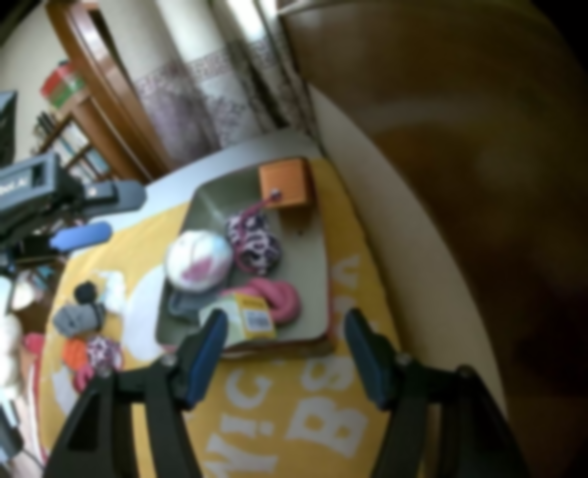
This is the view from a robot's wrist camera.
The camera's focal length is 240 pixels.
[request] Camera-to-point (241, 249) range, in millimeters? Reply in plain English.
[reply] It's 253 mm away.
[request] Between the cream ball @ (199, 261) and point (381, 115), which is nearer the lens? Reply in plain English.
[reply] Going with point (381, 115).
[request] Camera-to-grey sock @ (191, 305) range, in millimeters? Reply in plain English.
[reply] Around 217 mm.
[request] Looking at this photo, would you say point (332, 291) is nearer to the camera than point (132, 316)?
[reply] Yes.
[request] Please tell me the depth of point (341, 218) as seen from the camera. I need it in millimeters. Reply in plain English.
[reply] 293 mm, roughly.
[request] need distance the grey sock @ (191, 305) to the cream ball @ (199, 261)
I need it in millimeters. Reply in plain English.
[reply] It comes to 55 mm.
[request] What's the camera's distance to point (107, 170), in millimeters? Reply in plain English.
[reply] 1115 mm from the camera.
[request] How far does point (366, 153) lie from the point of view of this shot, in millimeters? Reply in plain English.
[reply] It's roughly 184 mm from the lens.
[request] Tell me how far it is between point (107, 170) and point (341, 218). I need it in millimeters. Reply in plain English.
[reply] ~1567 mm
